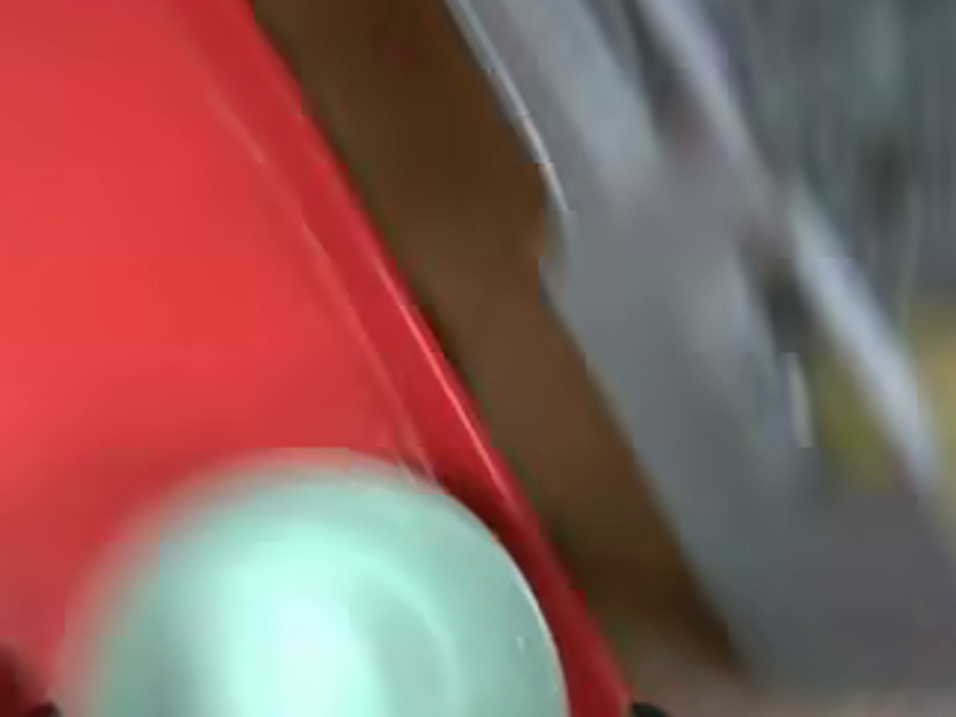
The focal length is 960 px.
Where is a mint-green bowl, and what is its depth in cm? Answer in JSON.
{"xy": [321, 694], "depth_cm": 25.7}
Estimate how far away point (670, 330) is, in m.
0.26
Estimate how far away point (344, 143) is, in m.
0.29
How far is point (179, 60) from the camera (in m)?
0.29
